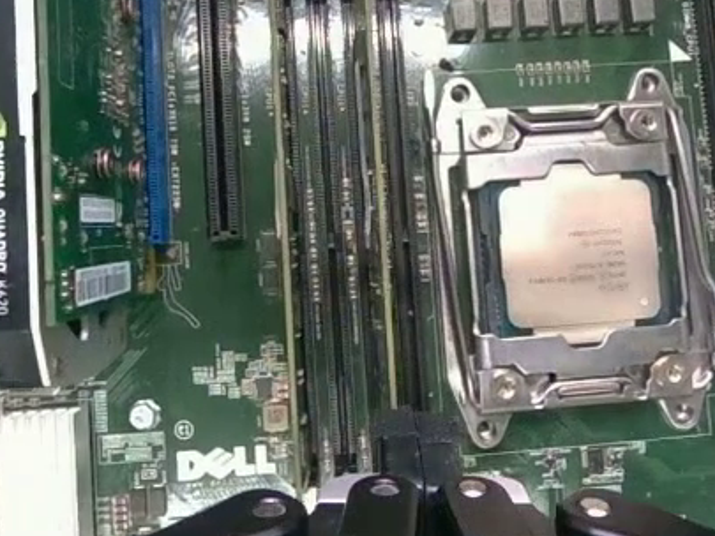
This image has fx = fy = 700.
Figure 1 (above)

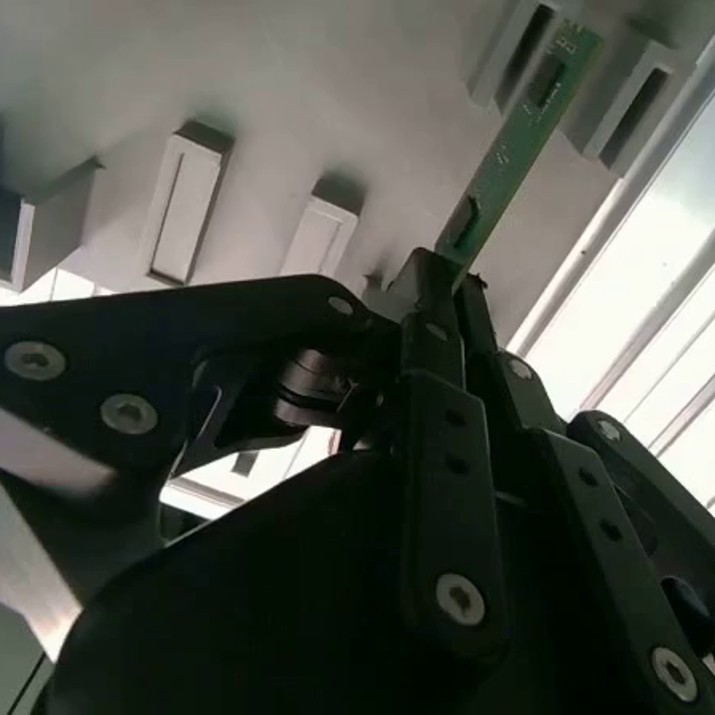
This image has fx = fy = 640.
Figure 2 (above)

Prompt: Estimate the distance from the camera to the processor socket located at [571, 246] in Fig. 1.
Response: 19.1 centimeters.

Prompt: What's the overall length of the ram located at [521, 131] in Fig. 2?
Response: 6.2 centimeters.

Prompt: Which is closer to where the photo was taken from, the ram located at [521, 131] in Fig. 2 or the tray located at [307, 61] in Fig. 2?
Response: The ram.

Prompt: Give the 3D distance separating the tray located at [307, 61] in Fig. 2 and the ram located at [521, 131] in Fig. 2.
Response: 7.7 centimeters.

